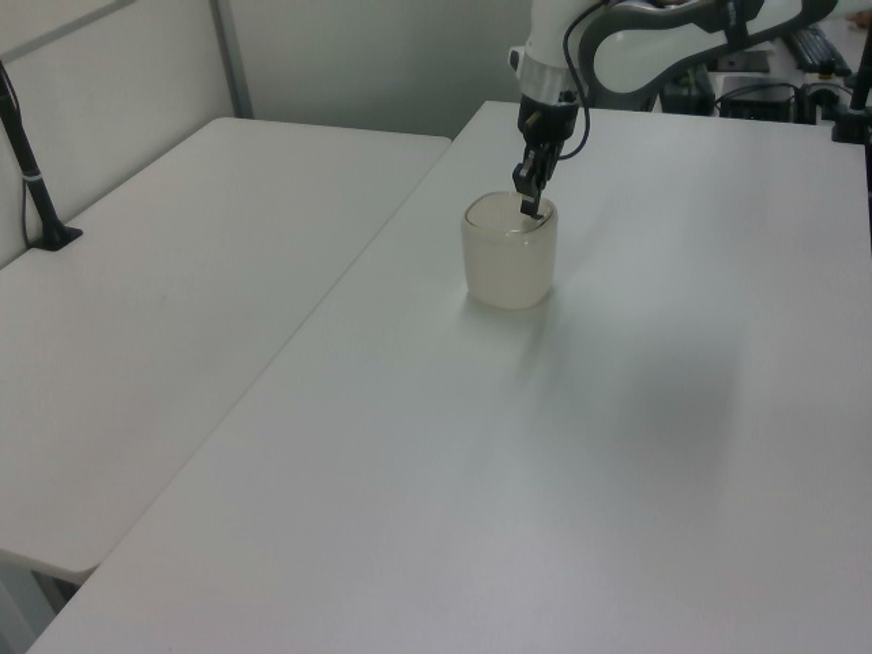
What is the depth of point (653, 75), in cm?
87.3
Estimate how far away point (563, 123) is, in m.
1.041
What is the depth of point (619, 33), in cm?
86.0
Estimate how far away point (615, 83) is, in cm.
88.6
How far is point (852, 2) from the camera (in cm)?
82.3
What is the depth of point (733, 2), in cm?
82.4
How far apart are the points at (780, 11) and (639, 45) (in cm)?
13.6
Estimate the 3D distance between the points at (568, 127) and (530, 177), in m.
0.078
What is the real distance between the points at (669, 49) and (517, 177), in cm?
27.3
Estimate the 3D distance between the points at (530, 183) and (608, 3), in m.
0.234
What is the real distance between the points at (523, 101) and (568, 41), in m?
0.104
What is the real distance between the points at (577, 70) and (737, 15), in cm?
20.9
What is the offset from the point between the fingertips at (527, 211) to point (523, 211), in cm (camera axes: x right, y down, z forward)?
-0.7, 0.2, -1.1
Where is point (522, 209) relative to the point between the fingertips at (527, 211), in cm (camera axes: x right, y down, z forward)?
-0.9, -0.2, -1.5
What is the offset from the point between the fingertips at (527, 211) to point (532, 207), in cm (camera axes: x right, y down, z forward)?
0.4, -0.3, -1.9
